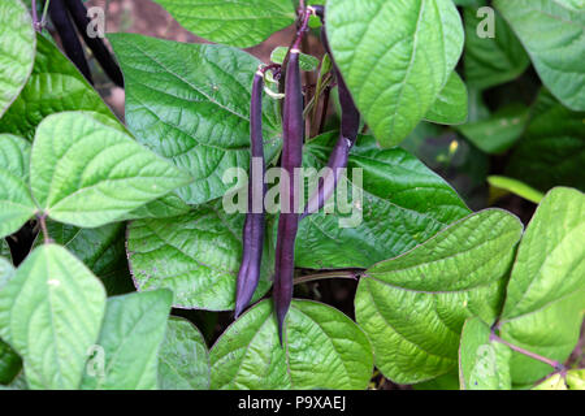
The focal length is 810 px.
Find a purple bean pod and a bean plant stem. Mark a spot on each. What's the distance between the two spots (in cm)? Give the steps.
Purple bean pod: at (289, 168), depth ≈ 36.0 cm
Bean plant stem: at (529, 354), depth ≈ 42.6 cm
Difference across the image ≈ 15.7 cm
Depth difference = 42.6 − 36.0 = 6.6 cm
Total distance = √(difference across the image² + depth difference²) = √(15.7² + 6.6²) = 17.0 cm
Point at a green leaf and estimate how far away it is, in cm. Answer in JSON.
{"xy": [436, 295], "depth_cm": 41.2}
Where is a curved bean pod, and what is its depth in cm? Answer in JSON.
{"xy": [254, 217], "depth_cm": 38.1}
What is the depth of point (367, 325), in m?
0.408
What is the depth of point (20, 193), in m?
0.340
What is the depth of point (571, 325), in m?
0.449
